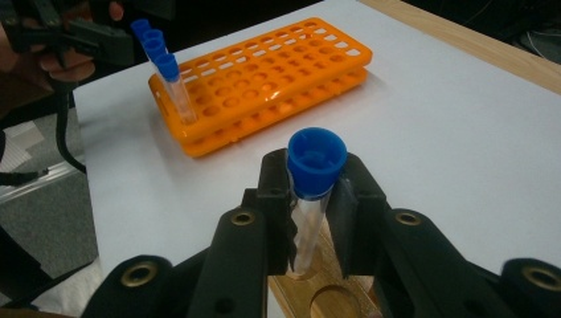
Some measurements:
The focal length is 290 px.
depth at the spot at (31,158) (inches) = 49.7
depth at the spot at (31,190) (inches) = 45.4
depth at the spot at (551,111) (inches) = 12.3
depth at the spot at (516,93) (inches) = 13.2
depth at the spot at (147,200) (inches) = 11.2
depth at the spot at (310,224) (inches) = 3.6
spatial distance the spot at (31,190) to the spot at (147,200) (inches) = 48.7
the spot at (310,221) camera distance (inches) = 3.6
